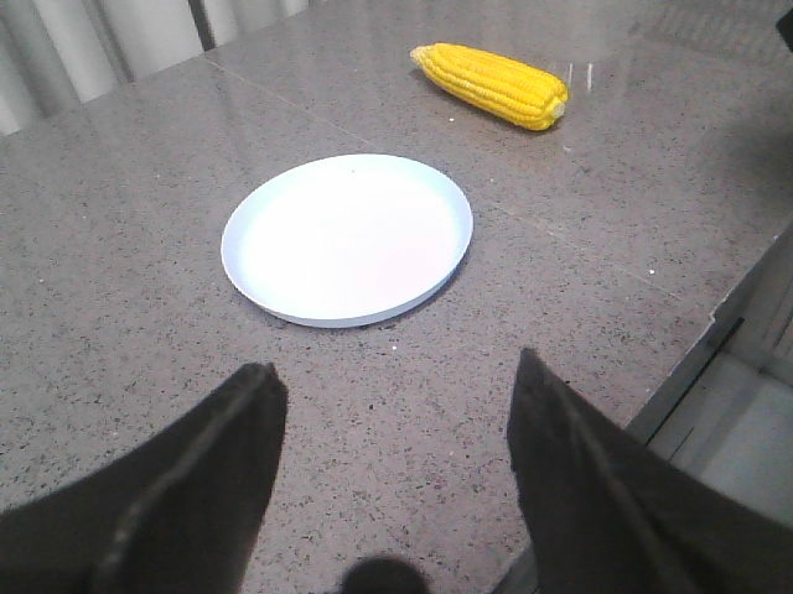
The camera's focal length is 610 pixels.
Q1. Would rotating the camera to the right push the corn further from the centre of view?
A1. no

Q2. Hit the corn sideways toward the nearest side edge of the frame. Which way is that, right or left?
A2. right

